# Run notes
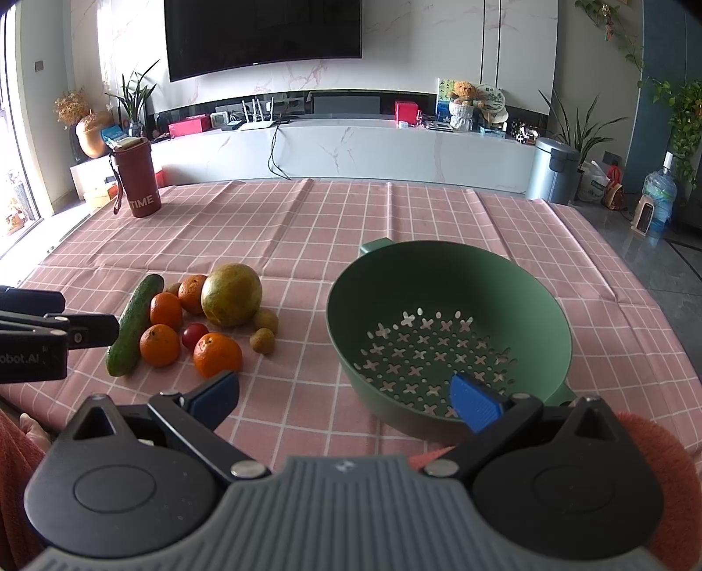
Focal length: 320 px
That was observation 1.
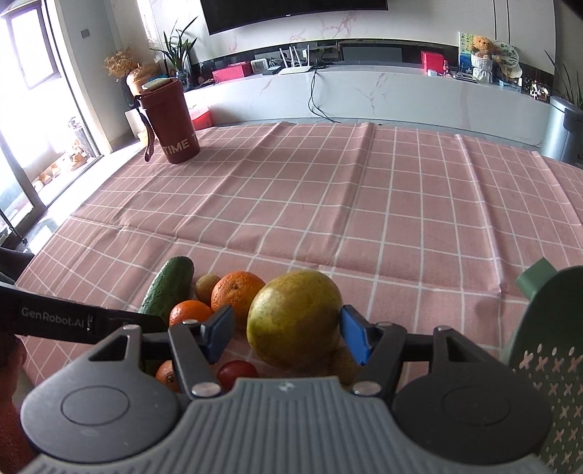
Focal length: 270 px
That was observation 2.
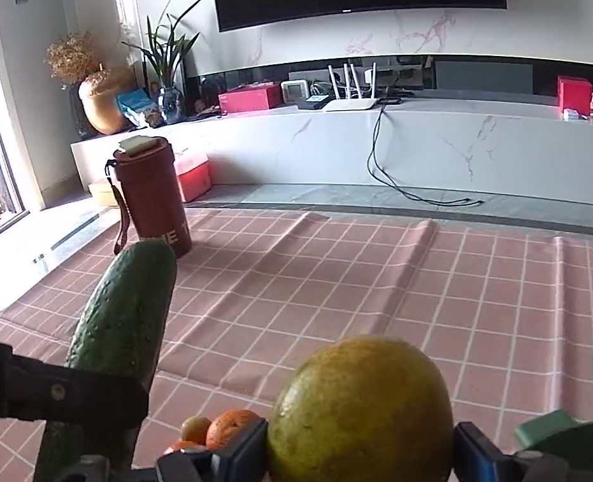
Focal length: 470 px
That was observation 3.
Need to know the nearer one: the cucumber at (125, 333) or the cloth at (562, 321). cucumber
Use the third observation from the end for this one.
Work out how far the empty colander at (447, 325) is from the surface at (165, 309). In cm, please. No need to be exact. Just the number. 30
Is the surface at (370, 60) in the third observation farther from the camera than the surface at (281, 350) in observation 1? yes
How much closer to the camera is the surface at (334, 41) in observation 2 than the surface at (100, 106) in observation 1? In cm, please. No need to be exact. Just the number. 26
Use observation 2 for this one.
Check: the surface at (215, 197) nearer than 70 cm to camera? yes
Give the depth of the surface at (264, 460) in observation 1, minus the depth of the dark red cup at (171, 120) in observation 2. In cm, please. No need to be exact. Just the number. -19
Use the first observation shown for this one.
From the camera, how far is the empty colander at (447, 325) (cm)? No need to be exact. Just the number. 33
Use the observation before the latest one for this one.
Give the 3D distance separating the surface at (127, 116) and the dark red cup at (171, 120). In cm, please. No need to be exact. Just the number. 228
